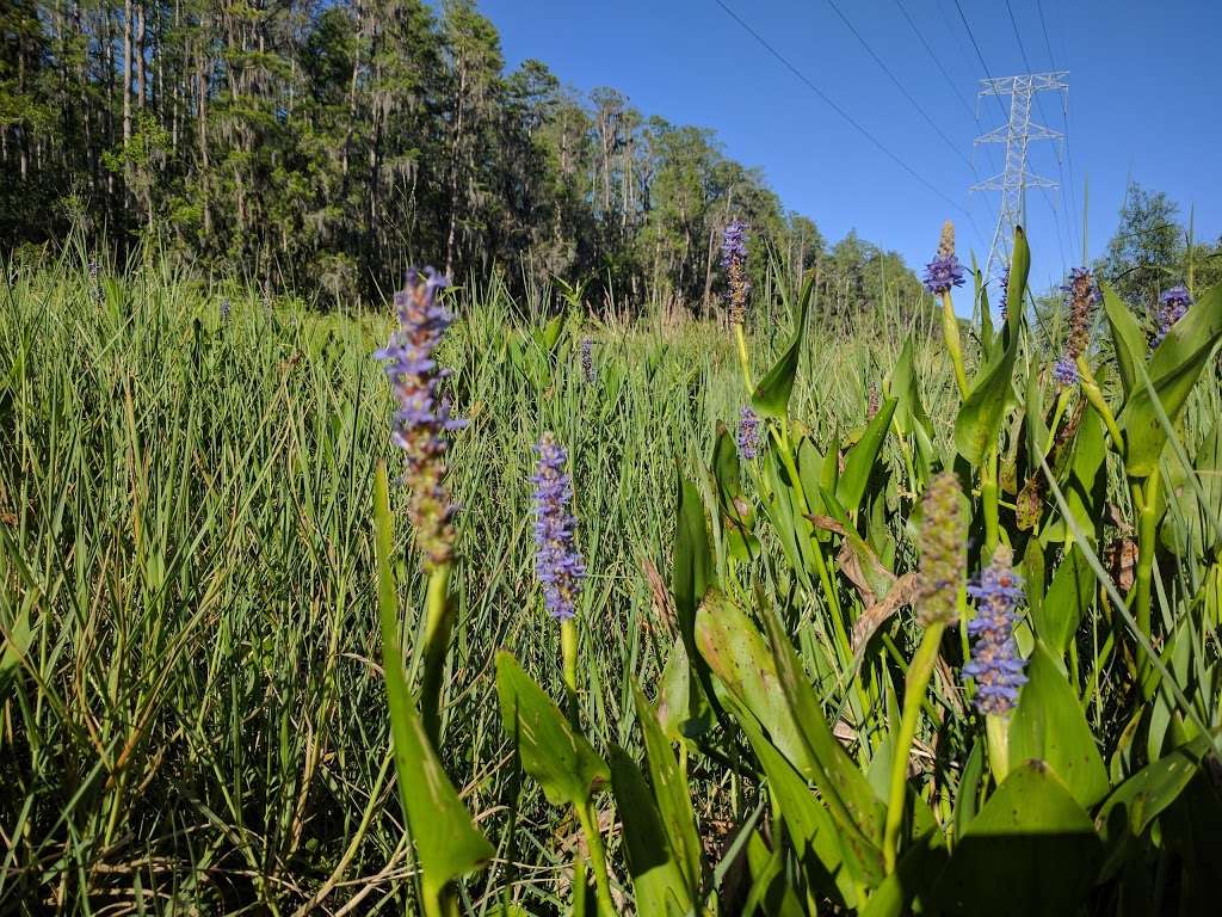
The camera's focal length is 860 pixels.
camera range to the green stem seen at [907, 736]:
350 mm.
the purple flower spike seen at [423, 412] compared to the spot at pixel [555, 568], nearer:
The purple flower spike seen at [423, 412].
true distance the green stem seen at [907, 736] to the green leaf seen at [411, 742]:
199 mm.
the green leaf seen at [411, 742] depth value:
292 mm.
